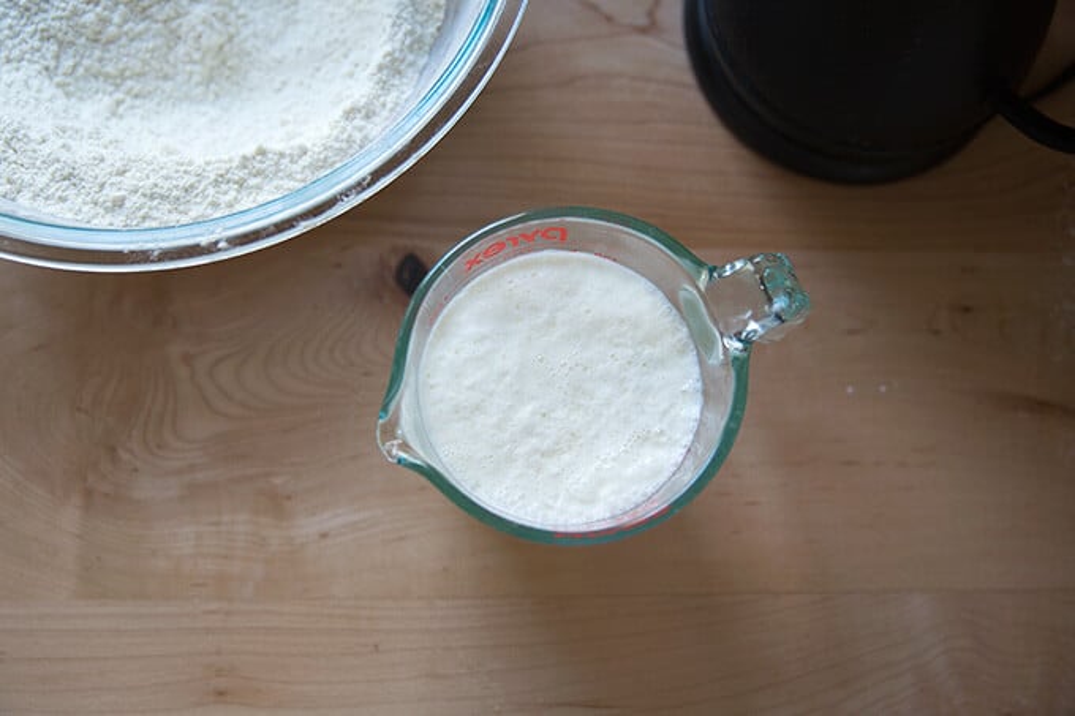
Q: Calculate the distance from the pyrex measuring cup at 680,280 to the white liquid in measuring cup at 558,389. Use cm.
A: About 5.6 centimeters
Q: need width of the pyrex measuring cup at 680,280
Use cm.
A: About 10.9 centimeters
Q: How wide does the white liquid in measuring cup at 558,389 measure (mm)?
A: About 95 millimeters
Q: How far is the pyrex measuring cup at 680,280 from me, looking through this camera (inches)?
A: About 18.0 inches
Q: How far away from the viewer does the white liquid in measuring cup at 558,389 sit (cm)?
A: About 44.9 centimeters
